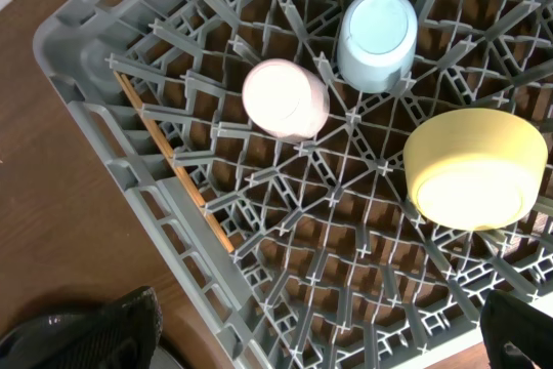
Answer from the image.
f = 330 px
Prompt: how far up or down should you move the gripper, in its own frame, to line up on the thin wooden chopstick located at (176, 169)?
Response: 2.8 in down

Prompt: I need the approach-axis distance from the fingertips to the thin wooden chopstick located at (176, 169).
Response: 11.0 in

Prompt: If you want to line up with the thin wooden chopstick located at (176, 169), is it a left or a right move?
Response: left

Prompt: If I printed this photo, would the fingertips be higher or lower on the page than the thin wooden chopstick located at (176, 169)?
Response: lower

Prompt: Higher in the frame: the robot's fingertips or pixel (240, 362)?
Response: the robot's fingertips

